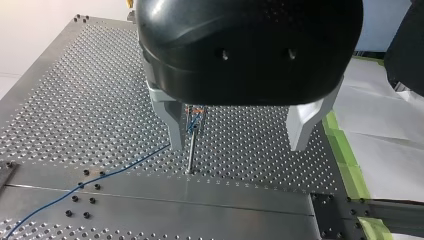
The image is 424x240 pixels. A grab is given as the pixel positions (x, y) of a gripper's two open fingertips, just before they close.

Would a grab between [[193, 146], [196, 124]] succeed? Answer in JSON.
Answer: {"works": true}

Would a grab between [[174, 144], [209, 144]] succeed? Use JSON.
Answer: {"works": false, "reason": "misses"}

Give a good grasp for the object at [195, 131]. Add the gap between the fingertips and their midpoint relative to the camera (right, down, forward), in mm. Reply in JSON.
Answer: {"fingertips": [[179, 133], [212, 135]], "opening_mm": 62, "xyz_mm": [-36, 9, 557]}

